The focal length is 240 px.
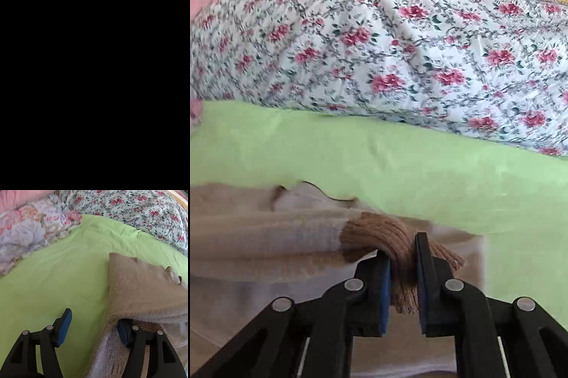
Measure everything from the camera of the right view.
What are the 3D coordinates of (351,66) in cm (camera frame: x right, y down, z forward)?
(-5.5, -22.7, 39.6)

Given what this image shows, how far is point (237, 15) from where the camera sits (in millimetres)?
366

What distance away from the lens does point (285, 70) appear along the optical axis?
42.9 centimetres

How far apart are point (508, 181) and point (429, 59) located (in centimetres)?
27.1

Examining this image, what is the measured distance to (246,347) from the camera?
5.0cm

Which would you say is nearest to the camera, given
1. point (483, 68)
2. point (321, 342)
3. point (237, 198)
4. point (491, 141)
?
point (321, 342)

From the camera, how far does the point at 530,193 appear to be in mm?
365

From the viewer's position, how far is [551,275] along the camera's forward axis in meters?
0.233

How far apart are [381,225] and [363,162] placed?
0.309m

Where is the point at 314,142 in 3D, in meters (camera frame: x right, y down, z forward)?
(-0.127, -0.089, 0.442)

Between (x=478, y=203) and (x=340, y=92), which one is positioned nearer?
(x=478, y=203)

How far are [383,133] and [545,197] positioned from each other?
33.9 cm

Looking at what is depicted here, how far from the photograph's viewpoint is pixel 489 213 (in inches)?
13.14

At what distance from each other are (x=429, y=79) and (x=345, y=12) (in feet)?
0.685

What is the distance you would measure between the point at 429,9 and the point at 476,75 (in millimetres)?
161

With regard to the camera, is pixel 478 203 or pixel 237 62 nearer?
pixel 478 203

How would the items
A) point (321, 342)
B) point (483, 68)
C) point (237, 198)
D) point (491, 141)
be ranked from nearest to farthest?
1. point (321, 342)
2. point (237, 198)
3. point (483, 68)
4. point (491, 141)

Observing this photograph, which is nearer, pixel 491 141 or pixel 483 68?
pixel 483 68

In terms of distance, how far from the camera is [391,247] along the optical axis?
0.346 ft

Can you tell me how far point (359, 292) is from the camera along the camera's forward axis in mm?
76

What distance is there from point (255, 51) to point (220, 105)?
0.169 m

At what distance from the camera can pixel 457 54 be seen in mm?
370

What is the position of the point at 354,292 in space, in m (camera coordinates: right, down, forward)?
(-0.009, 0.036, 0.076)
